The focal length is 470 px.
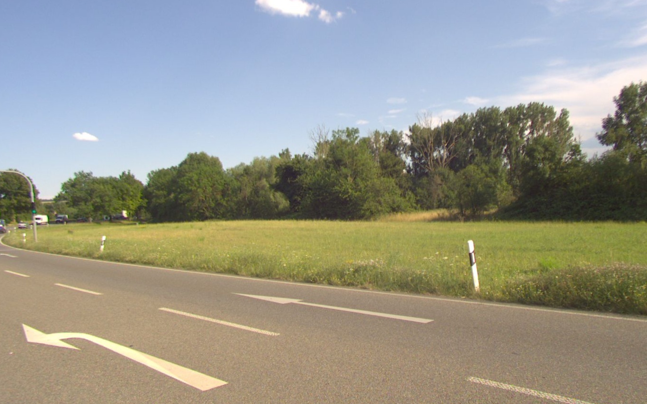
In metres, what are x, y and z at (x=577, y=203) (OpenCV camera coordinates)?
(21.76, 0.16, 39.56)

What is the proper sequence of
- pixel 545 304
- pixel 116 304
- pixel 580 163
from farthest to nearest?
1. pixel 580 163
2. pixel 116 304
3. pixel 545 304

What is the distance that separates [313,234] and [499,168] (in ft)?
144

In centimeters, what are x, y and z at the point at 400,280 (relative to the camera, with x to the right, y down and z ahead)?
(170, 168, 1023)

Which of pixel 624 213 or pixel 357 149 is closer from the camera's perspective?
pixel 624 213

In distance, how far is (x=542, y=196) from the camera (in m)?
43.9

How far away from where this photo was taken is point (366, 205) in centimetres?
6304

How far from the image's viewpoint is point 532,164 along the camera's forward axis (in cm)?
4278

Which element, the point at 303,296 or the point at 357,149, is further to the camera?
the point at 357,149

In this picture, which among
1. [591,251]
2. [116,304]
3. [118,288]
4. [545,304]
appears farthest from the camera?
[591,251]

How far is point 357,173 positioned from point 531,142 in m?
29.7

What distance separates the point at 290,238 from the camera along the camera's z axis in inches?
1050

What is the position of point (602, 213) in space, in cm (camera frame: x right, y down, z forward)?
(2254, 90, 3721)

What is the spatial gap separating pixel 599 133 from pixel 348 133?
32.9 m

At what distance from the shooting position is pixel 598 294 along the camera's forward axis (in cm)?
719

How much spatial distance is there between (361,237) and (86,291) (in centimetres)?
1607

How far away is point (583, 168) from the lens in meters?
39.3

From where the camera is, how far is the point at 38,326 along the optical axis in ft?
24.0

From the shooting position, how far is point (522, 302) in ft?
26.2

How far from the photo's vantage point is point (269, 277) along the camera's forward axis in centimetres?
1290

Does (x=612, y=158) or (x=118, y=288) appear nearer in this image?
(x=118, y=288)

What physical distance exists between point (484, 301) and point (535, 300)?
84 cm

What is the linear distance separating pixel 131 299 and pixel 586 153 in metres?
38.9
